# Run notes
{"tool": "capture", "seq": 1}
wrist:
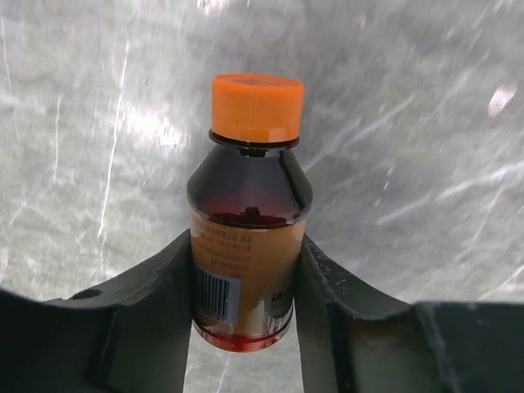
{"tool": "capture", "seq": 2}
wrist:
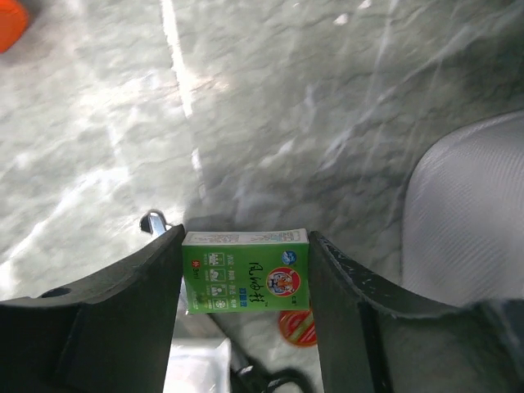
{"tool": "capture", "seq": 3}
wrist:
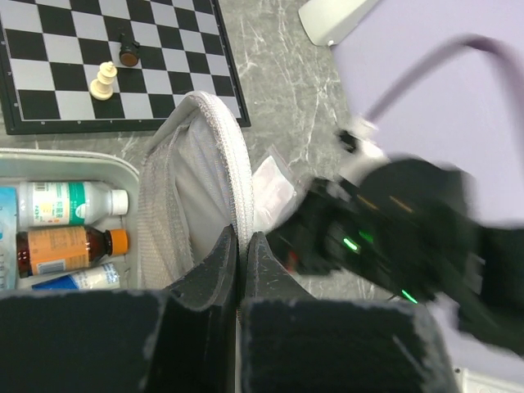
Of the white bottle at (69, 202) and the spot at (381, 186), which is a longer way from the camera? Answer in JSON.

{"value": "white bottle at (69, 202)"}

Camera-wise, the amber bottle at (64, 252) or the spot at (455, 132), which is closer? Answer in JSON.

{"value": "amber bottle at (64, 252)"}

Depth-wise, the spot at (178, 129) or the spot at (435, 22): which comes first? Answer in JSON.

{"value": "spot at (178, 129)"}

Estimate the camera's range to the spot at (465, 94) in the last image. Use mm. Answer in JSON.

{"value_mm": 579}

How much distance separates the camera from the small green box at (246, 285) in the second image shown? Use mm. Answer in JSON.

{"value_mm": 137}

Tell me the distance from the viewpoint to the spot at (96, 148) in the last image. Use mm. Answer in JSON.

{"value_mm": 394}

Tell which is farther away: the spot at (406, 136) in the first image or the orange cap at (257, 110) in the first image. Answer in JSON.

{"value": "spot at (406, 136) in the first image"}

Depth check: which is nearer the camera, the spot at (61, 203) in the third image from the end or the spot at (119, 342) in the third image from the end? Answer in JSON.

{"value": "spot at (119, 342) in the third image from the end"}

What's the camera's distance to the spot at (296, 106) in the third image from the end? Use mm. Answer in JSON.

{"value_mm": 95}

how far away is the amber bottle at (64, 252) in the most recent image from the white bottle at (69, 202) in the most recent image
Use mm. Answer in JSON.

{"value_mm": 49}

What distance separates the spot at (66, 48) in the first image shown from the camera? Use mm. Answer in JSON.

{"value_mm": 117}

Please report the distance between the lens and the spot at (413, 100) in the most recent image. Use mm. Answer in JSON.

{"value_mm": 649}

